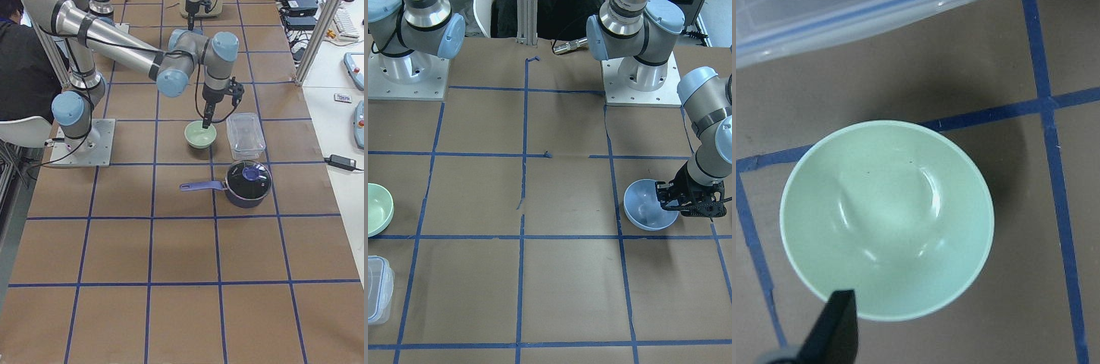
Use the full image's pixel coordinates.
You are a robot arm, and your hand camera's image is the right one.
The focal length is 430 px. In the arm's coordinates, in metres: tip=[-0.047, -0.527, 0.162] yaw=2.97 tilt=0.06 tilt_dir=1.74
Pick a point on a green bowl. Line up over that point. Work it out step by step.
Green bowl: at (886, 221)
Spot straight below the gripper: (967, 196)
Offset right in the picture ≈ -0.061 m
Offset up in the picture ≈ -0.030 m
Picture right, in the arm's axes = (cos(yaw), sin(yaw)) = (cos(2.97), sin(2.97)) = (-0.985, 0.171)
Picture up, in the arm's axes = (-sin(yaw), cos(yaw)) = (-0.171, -0.985)
Move = offset right * picture right + offset up * picture up = -0.061 * (-0.985, 0.171) + (-0.030) * (-0.171, -0.985) = (0.065, 0.019) m
New position = tip + move = (-0.047, -0.527) + (0.065, 0.019) = (0.018, -0.508) m
Distance to move = sqrt(0.065^2 + 0.019^2) = 0.068 m
Lined up already (within 0.02 m)? 0.068 >= 0.02, so no
